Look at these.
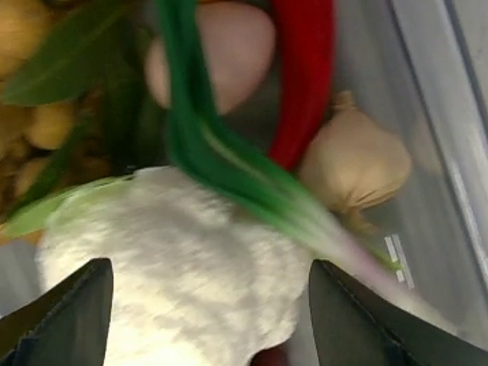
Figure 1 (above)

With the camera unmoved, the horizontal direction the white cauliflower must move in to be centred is right.
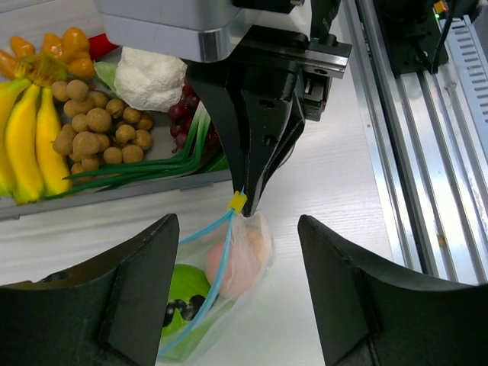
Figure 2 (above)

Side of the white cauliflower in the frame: left.
